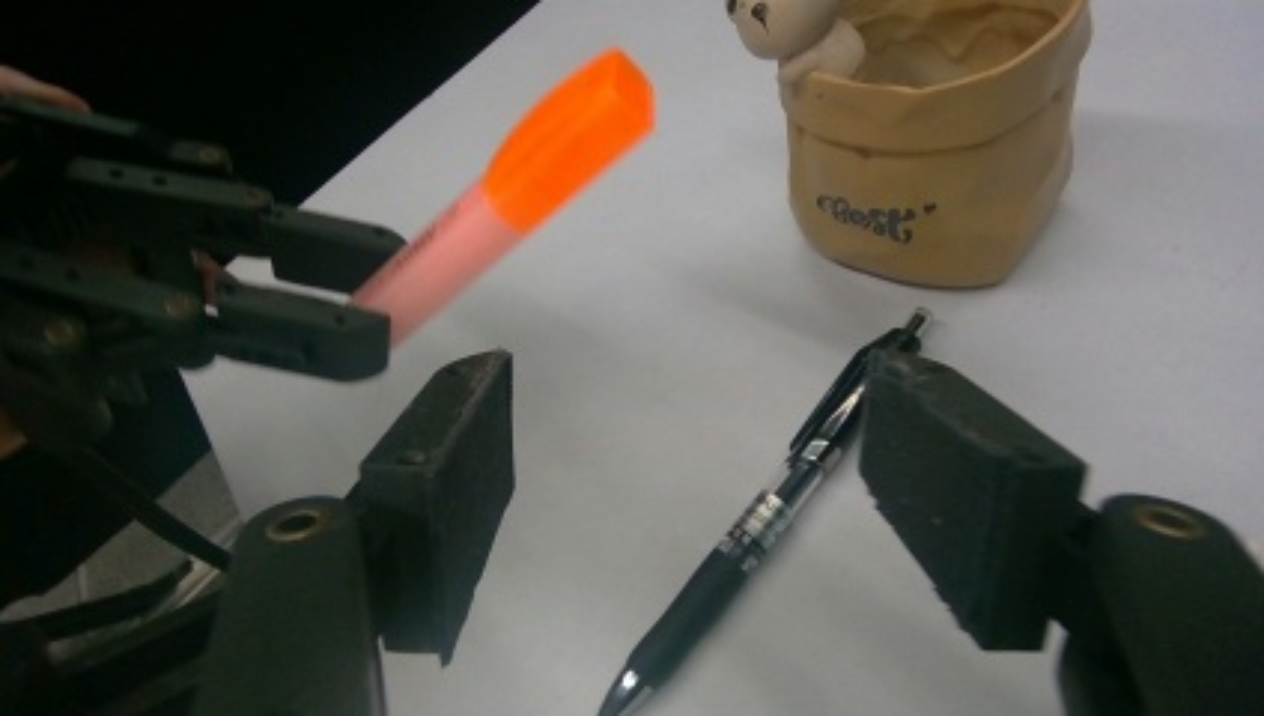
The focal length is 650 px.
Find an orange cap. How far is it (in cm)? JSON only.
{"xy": [591, 120], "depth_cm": 13.5}
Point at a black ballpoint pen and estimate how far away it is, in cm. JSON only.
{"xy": [818, 446], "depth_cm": 18.5}
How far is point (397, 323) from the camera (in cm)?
17.2
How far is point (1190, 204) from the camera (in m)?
0.191
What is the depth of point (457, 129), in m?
0.440
